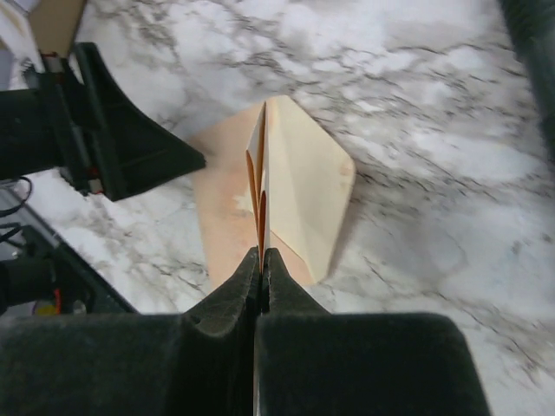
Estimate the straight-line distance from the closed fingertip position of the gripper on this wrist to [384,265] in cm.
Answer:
13.2

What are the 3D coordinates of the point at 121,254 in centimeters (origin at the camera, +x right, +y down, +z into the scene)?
(-19.3, 5.4, 41.3)

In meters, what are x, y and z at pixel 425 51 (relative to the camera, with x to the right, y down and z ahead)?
(0.098, -0.108, 0.228)

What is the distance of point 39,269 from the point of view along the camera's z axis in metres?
0.46

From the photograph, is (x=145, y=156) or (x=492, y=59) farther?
(x=145, y=156)

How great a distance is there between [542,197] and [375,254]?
0.11m

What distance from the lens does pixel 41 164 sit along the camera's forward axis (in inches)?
9.13

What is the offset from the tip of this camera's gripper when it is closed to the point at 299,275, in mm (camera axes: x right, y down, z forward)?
(22, 35, 137)

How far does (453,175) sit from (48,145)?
27.2cm

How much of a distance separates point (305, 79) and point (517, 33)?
0.478 ft

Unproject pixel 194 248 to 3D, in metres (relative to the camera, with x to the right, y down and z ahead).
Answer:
(-0.088, 0.039, 0.348)

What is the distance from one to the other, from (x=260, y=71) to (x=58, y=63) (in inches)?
6.00

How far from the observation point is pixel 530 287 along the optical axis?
0.671 feet

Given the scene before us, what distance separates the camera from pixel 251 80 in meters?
0.30

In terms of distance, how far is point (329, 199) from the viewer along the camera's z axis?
10.61 inches

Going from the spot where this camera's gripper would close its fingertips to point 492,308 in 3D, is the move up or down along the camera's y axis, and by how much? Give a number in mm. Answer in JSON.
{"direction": "down", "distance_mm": 43}

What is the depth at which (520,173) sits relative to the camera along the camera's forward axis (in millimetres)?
204

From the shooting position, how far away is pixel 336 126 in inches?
10.38

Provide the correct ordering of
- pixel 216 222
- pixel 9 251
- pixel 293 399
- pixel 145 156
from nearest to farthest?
1. pixel 293 399
2. pixel 145 156
3. pixel 216 222
4. pixel 9 251

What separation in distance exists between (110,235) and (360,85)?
13.56 inches

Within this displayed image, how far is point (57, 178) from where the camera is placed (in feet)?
1.58

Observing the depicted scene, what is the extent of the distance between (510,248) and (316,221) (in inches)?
5.21

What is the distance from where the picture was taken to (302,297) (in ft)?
0.29

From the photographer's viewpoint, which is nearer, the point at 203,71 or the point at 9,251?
the point at 203,71

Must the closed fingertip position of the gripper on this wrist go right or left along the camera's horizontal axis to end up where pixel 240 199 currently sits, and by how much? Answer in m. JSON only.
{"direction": "left", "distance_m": 0.031}

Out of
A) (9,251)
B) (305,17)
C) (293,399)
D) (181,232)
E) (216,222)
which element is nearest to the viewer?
(293,399)

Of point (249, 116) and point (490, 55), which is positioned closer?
point (490, 55)
